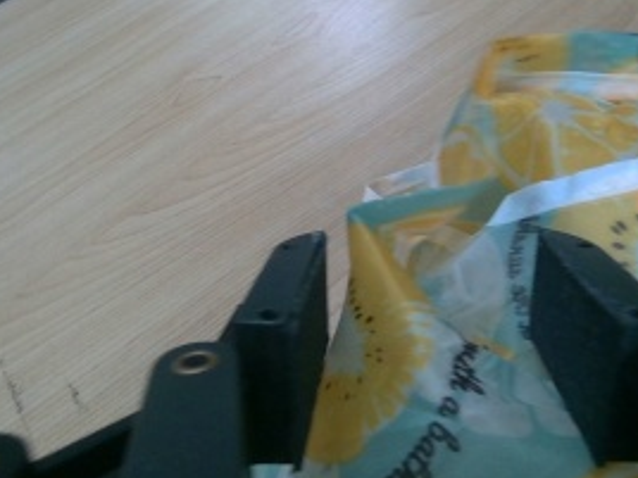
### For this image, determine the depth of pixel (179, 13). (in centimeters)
35.1 cm

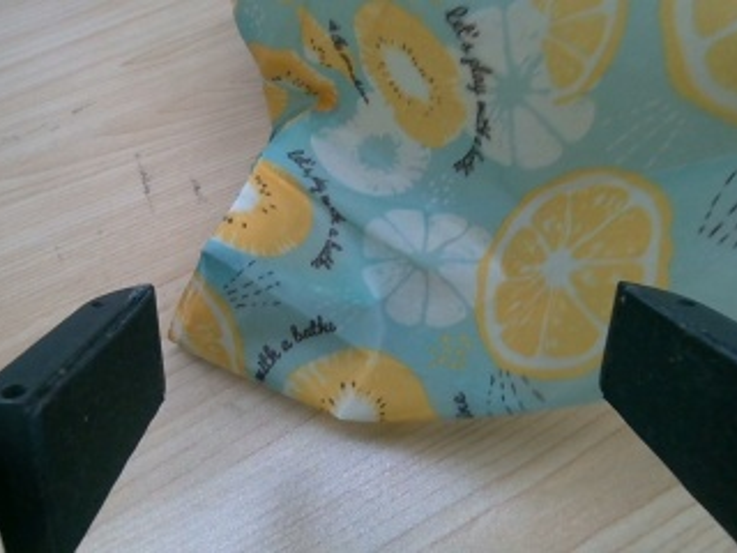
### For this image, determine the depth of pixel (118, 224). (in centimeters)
20.5 cm

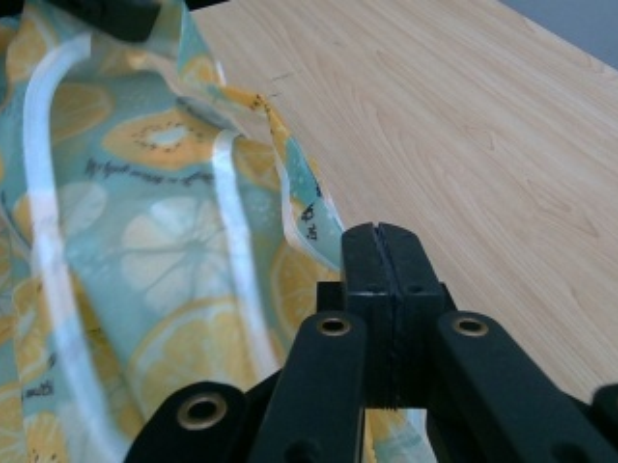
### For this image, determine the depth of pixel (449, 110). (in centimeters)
34.8 cm

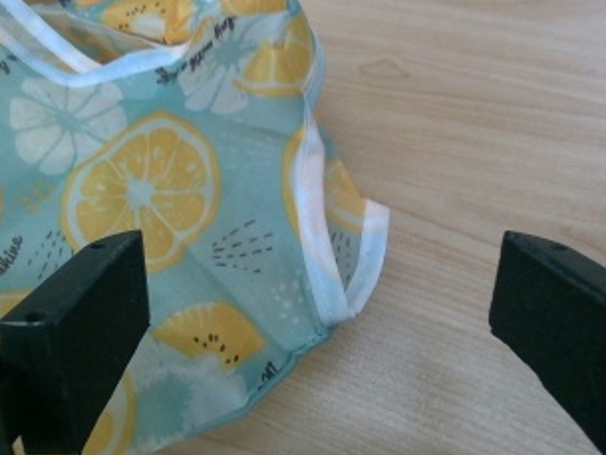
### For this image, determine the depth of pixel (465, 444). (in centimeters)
12.6 cm

